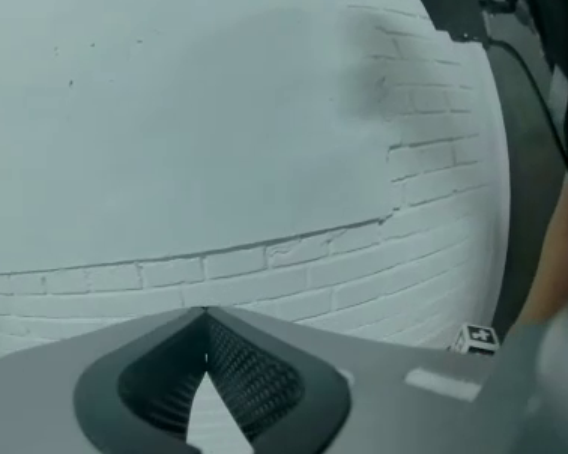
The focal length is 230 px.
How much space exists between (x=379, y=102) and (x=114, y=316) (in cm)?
68.7

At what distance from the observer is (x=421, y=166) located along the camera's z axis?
18.98 inches

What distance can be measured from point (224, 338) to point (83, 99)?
456 millimetres

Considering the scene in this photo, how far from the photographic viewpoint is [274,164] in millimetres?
387

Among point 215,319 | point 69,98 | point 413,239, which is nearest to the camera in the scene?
point 215,319

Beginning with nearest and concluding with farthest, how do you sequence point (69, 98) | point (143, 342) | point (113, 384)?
point (113, 384) < point (143, 342) < point (69, 98)

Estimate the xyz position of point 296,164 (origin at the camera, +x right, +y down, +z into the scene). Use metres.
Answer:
(0.025, -0.109, 0.399)

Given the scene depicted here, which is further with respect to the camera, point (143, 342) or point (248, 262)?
point (248, 262)

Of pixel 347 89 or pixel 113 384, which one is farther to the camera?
pixel 347 89

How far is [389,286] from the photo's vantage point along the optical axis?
0.516 meters

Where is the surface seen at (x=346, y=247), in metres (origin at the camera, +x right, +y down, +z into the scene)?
(0.123, 0.040, 0.463)

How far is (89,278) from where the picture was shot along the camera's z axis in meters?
0.331

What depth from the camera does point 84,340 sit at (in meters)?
0.059

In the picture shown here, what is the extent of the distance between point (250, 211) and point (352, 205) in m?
0.198

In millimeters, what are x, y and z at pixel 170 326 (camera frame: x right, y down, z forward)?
(-45, 43, 83)

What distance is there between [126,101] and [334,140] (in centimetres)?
38.1

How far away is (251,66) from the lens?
0.340 metres

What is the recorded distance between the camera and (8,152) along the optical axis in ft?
0.726

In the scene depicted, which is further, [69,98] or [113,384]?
[69,98]

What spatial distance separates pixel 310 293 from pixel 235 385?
0.388 meters

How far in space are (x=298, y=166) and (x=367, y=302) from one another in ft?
1.094

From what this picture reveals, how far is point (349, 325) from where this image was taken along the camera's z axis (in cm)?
50.8

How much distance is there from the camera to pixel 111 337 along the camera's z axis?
6.6 cm
